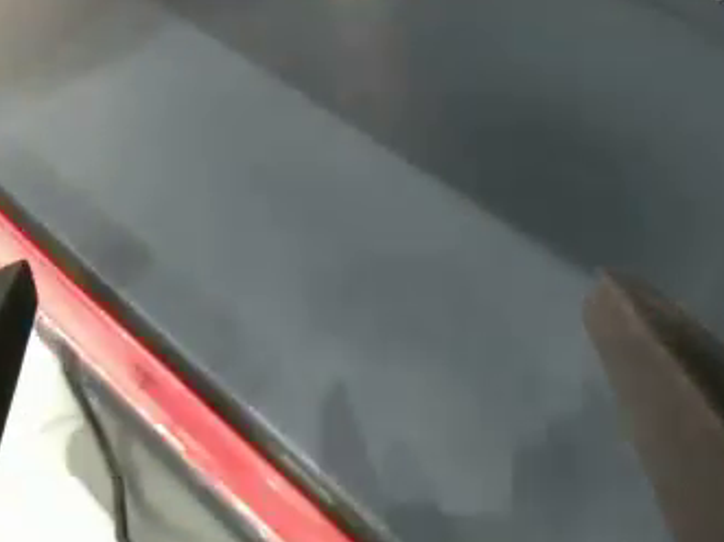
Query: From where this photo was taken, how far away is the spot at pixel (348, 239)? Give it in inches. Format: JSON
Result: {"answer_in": 13.8}
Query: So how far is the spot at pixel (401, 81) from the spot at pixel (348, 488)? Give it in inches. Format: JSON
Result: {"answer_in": 8.6}
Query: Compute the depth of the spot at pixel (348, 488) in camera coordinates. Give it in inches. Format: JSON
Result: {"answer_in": 11.4}
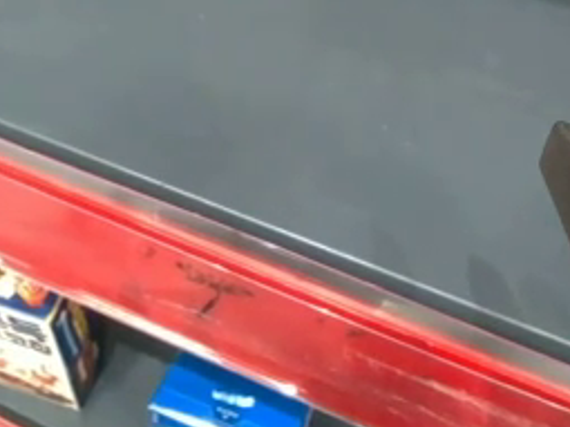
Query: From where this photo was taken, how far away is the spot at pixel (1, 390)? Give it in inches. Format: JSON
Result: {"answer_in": 27.6}
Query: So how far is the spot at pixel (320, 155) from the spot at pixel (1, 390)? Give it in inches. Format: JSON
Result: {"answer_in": 22.3}
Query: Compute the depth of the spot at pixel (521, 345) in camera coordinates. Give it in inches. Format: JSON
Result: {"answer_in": 8.7}
